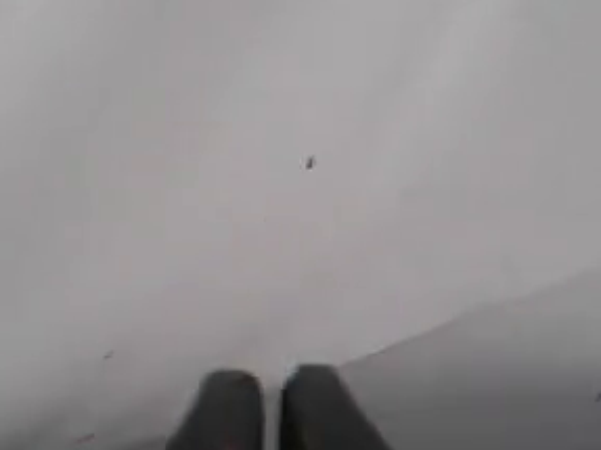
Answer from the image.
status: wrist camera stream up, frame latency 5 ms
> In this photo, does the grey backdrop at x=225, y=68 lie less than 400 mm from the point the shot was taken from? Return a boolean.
False
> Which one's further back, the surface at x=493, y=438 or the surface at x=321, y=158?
The surface at x=493, y=438
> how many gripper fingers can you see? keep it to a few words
Two fingers
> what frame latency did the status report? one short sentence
The reported frame latency is 5 ms.
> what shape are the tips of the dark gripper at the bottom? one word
Rounded
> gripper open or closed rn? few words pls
Nearly closed, narrow gap
